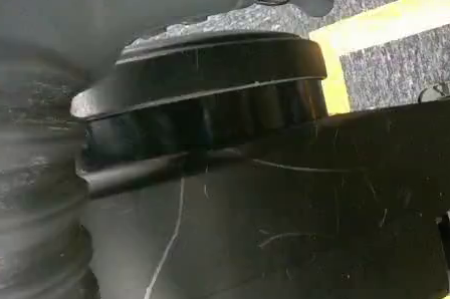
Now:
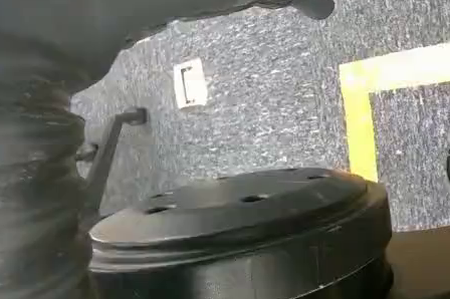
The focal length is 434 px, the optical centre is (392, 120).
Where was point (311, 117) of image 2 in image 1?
hidden
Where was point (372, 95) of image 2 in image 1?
[342, 58]
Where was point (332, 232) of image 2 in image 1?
[267, 45]
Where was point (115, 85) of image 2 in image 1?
hidden
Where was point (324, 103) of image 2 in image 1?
hidden
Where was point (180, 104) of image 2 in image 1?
hidden
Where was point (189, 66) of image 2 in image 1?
hidden
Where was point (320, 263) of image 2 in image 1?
[259, 66]
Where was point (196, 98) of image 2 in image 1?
hidden
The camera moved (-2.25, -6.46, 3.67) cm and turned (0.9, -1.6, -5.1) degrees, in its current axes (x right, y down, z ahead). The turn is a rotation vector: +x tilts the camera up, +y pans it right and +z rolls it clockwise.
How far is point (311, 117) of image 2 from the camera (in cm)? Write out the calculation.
Match in image 1: hidden, so can't triangulate
Depth by eye ~ 84.2 cm
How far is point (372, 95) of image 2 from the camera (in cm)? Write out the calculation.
Match in image 1: (342, 58)
Lens distortion: small
With the camera's turn undone = (342, 58) rotated by (-0.9, 1.6, 5.1) degrees = (360, 61)
Shift in y = 61 - 95 = -34 px
Pixels from centre = 61 - 120 = -59 px
Depth = (focal length * move down - pixels from centre * move ahead) / shift = (434 * (-6.46) - (-59) * 3.67) / (-34) = (-2803.64 - (-216.53)) / (-34) = -2587.11 / (-34) = 76.1 cm
